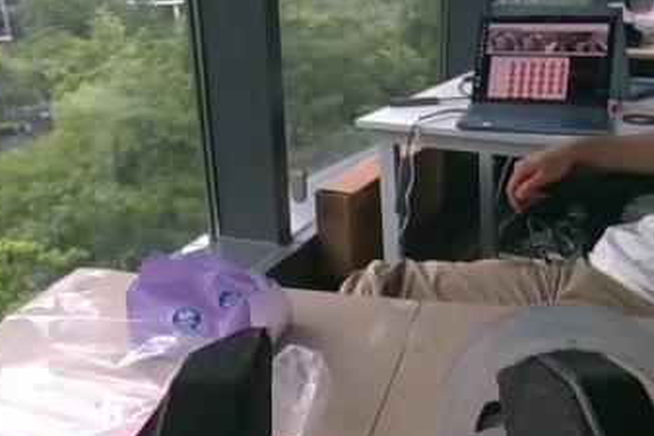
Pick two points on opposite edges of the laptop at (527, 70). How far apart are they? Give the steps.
Real size ≈ 26.4 cm
Edge pixels: (475, 67), (613, 75)
Size in pixels = sqrt((613 - 475)^2 + (75 - 67)^2) = 138 px
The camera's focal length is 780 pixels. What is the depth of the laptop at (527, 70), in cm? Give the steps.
Depth = focal length * real size / size in pixels = 780 * 26.4 / 138 = 149.2 cm
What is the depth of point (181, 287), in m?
0.628
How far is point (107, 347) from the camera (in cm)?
58.6
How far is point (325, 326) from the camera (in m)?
0.712
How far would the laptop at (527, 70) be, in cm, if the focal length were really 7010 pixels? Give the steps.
Depth = focal length * real size / size in pixels = 7010 * 26.4 / 138 = 1341.0 cm
